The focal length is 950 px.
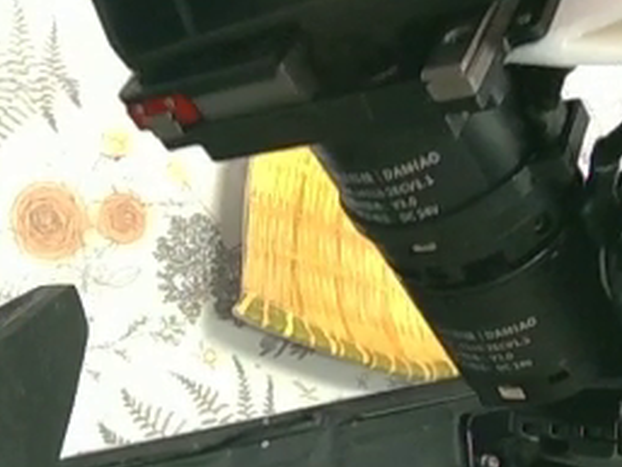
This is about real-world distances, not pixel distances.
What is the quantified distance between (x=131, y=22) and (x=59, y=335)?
9.8 cm

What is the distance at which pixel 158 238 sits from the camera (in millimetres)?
511

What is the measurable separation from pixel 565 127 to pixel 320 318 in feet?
1.11

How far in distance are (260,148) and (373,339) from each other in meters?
0.38

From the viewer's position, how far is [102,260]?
488mm

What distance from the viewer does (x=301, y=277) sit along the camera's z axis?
0.55m

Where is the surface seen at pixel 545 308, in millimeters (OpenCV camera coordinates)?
(58, 19, 234)

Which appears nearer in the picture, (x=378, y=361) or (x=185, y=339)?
(x=185, y=339)

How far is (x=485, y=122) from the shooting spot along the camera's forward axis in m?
0.21

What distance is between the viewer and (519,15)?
17.6cm

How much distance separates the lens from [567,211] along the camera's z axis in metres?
0.23

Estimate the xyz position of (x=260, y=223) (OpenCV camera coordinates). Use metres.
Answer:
(-0.027, -0.006, 0.527)

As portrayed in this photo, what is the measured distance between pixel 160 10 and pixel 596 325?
13.2 cm

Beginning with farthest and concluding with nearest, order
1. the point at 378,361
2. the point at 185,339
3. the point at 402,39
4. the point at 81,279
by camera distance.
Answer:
the point at 378,361 → the point at 185,339 → the point at 81,279 → the point at 402,39

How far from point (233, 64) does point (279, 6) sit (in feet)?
0.05

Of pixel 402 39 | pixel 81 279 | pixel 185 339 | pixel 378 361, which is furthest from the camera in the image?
pixel 378 361

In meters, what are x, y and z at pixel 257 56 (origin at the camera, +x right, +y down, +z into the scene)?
(-0.011, -0.037, 0.198)

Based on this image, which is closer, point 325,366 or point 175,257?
point 175,257

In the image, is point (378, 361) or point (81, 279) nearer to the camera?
point (81, 279)

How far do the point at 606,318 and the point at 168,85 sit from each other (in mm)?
124

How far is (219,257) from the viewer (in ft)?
1.76

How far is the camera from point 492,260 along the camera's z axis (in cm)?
22.6

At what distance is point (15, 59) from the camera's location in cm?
46.7
